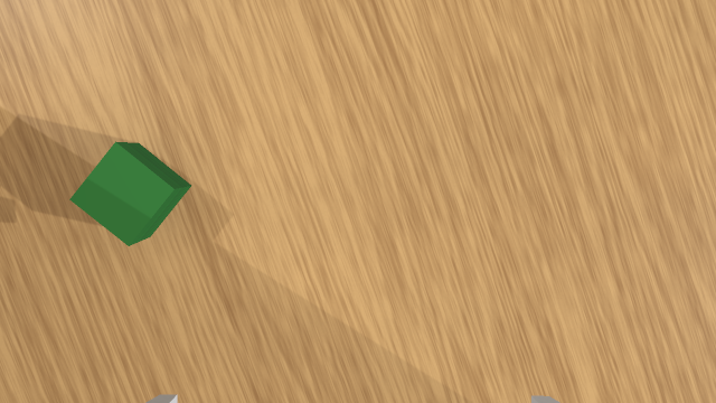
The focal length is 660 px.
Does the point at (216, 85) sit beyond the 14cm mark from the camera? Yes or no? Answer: Yes.
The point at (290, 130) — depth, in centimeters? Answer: Approx. 21.6cm.
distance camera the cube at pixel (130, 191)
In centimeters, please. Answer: Approx. 19.4cm.
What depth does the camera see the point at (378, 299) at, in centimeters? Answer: Approx. 22.0cm.
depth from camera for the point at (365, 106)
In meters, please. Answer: Approx. 0.216m.
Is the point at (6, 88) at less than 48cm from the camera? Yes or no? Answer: Yes.
